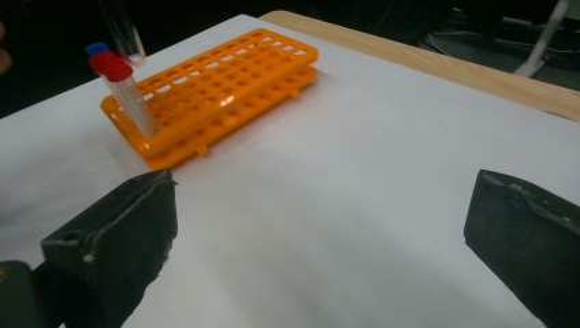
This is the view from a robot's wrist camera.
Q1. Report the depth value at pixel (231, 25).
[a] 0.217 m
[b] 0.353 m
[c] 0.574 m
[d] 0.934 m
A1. [c] 0.574 m

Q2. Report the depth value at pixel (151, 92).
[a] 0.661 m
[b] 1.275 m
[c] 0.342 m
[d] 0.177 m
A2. [c] 0.342 m

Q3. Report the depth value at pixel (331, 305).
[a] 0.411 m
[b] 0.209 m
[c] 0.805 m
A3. [b] 0.209 m

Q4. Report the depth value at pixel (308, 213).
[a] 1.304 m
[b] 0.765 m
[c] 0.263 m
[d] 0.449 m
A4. [c] 0.263 m

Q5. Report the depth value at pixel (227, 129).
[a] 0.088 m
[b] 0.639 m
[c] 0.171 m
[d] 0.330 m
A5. [d] 0.330 m

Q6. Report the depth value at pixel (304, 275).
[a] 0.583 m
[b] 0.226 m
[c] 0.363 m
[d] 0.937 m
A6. [b] 0.226 m

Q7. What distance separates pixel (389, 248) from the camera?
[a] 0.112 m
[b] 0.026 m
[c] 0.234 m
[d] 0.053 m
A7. [c] 0.234 m

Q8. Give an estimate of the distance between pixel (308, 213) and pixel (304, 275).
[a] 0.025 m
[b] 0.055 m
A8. [b] 0.055 m

